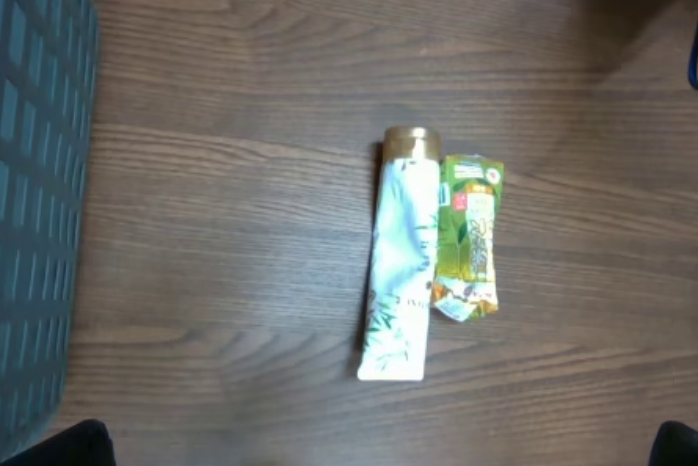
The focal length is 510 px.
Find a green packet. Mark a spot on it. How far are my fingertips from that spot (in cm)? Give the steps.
Where the fingertips would meet: at (367, 450), depth ≈ 9.5 cm
Green packet: at (466, 300), depth ≈ 41.9 cm
Ahead = object depth - fingertip depth = 41.9 - 9.5 = 32.4 cm
Right of the fingertips ≈ 7.8 cm
Down from the fingertips ≈ -0.9 cm
Distance = √(ahead² + right² + down²) = √(32.4² + 7.8² + (-0.9)²) = 33.3 cm
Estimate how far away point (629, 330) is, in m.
0.503
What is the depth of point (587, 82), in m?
0.512
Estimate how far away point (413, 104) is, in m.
0.470
